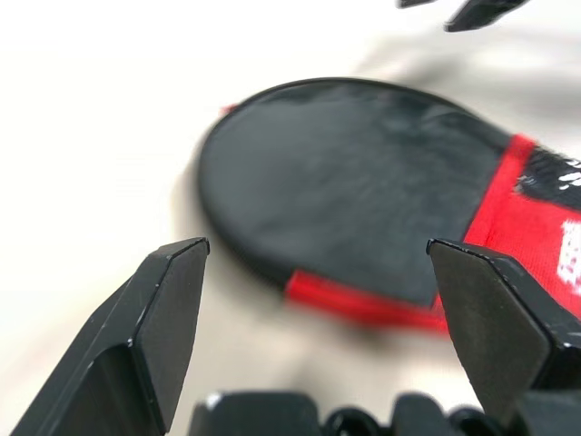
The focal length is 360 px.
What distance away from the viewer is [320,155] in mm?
192

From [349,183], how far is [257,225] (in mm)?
54

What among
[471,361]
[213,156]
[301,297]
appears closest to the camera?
[471,361]

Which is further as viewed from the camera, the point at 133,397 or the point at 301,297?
the point at 301,297

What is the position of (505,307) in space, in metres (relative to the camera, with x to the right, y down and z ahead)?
(0.042, 0.017, 0.069)

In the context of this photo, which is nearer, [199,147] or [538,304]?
[538,304]

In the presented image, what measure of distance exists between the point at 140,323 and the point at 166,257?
19 millimetres

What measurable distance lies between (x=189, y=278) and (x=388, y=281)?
0.293ft

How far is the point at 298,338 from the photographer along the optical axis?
13.9cm

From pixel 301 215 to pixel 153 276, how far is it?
97mm

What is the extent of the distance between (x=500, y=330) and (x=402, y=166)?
136 millimetres

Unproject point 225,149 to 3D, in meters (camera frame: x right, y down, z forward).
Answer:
(-0.035, -0.037, 0.192)

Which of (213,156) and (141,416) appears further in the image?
(213,156)

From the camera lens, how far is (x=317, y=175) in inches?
7.08

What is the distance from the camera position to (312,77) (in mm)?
265

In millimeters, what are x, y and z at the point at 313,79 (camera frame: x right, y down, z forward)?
(16, -97, 247)

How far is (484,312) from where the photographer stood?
0.249ft

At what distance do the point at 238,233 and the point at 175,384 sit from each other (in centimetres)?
8.7

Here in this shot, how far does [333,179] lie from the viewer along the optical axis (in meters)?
0.179

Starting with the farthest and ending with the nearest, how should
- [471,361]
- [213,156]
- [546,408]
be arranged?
[213,156], [471,361], [546,408]

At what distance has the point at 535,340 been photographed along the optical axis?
0.203ft

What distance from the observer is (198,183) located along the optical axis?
185 mm

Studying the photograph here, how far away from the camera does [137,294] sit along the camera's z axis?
6.7 centimetres
